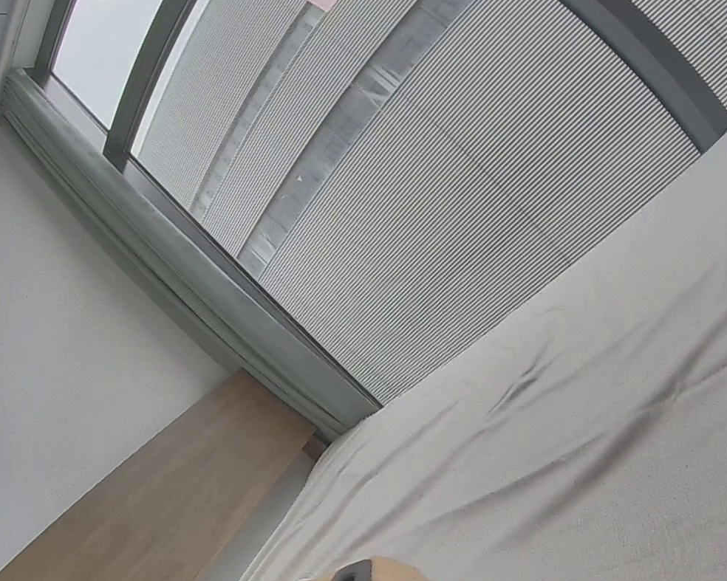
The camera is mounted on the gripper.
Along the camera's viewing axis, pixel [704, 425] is 23.0 cm out.
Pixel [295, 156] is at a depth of 128.5 cm.
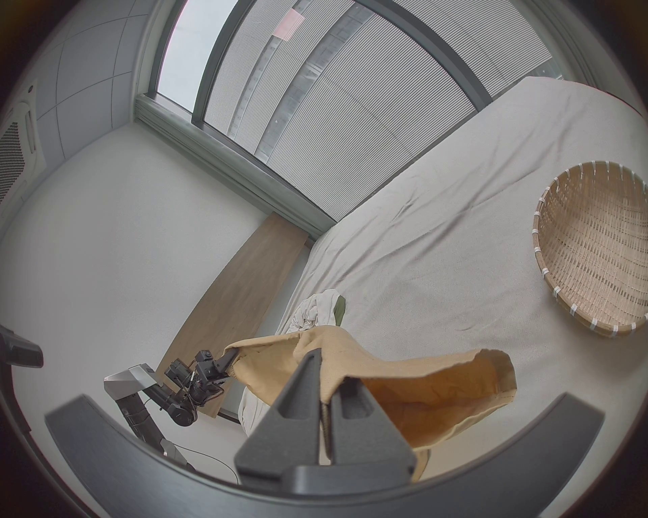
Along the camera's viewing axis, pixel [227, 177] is 130.2 cm out.
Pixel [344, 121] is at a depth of 94.5 cm.
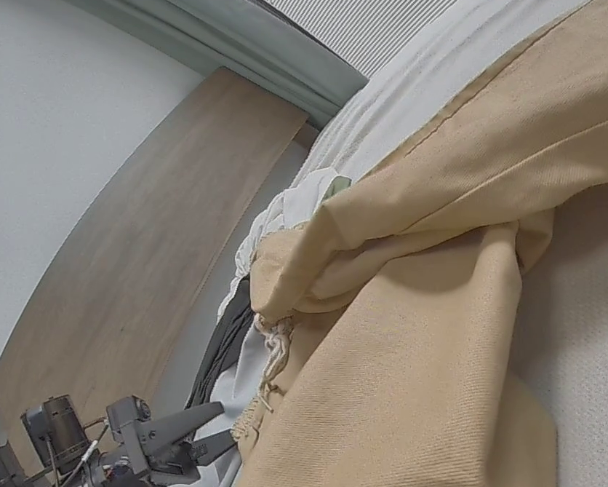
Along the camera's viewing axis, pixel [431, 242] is 13.2 cm out.
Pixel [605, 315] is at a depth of 9.0 cm.
